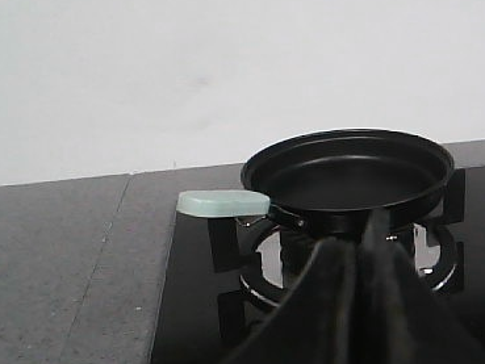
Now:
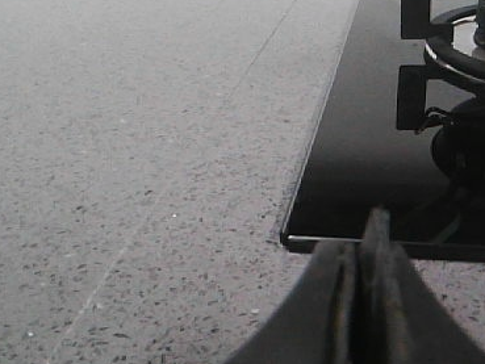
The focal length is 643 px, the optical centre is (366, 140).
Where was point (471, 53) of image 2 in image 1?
[279, 278]
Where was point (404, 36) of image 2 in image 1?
[217, 270]
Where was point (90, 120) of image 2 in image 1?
out of view
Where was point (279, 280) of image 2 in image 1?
out of view
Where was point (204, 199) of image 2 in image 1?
out of view
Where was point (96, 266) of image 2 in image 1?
out of view
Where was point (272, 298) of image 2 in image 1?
out of view
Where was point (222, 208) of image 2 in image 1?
out of view
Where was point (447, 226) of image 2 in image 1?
out of view
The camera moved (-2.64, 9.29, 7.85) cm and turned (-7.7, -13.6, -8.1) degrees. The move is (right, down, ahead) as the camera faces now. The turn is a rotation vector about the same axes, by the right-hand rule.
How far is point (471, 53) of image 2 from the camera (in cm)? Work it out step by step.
Same point in image 1: (279, 278)
Lens distortion: small
Corrected for the turn = (279, 278) rotated by (7.7, 13.6, 8.1) degrees = (420, 186)
Disparity in y = 186 - 53 = 133 px
Pixels from centre = 186 - 140 = 46 px
Depth = (focal length * move down - pixels from centre * move ahead) / disparity = (643 * 9.29 - 46 * 7.85) / 133 = (5973.47 - 361.1) / 133 = 5612.37 / 133 = 42.2 cm
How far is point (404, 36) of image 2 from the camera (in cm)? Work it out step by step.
Same point in image 1: (217, 270)
Lens distortion: small
Corrected for the turn = (217, 270) rotated by (7.7, 13.6, 8.1) degrees = (363, 169)
Disparity in y = 169 - 36 = 133 px
Pixels from centre = 169 - 140 = 29 px
Depth = (focal length * move down - pixels from centre * move ahead) / disparity = (643 * 9.29 - 29 * 7.85) / 133 = (5973.47 - 227.65) / 133 = 5745.82 / 133 = 43.2 cm
